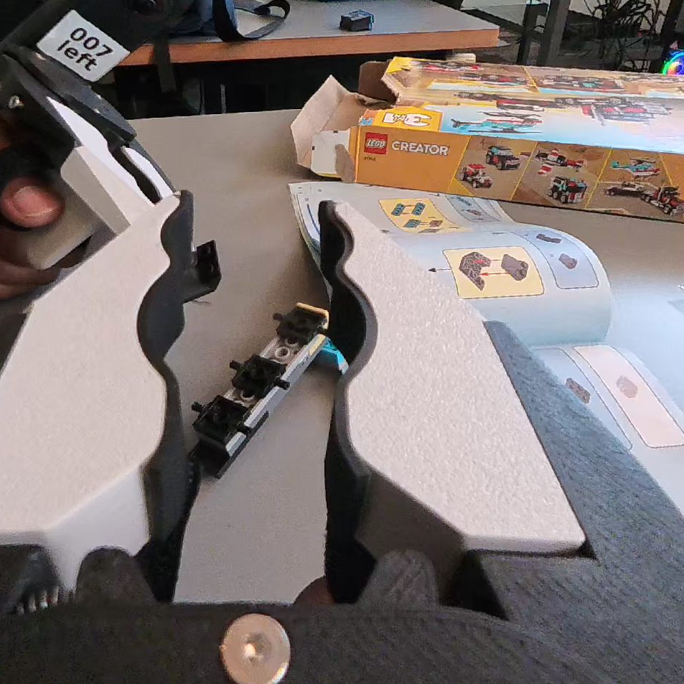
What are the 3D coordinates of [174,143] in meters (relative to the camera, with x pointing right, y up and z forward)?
(-0.145, 0.175, 0.465)

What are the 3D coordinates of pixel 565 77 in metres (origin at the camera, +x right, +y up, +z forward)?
(0.182, 0.223, 0.481)

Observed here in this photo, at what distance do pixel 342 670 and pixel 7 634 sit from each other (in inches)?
1.16

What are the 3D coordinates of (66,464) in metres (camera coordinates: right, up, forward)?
(-0.034, -0.014, 0.069)

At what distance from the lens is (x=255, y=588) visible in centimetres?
19.2

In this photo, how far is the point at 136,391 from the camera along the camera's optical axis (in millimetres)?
79

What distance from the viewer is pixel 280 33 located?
936mm

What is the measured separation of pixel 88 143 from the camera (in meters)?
0.218

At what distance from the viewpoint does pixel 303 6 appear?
116.7 cm

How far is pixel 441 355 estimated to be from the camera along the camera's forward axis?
0.305ft

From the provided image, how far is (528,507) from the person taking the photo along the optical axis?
0.247 ft

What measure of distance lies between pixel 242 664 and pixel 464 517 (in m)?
0.029

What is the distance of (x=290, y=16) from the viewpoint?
42.17 inches

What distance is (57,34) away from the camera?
258 millimetres

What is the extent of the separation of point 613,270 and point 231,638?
339 millimetres
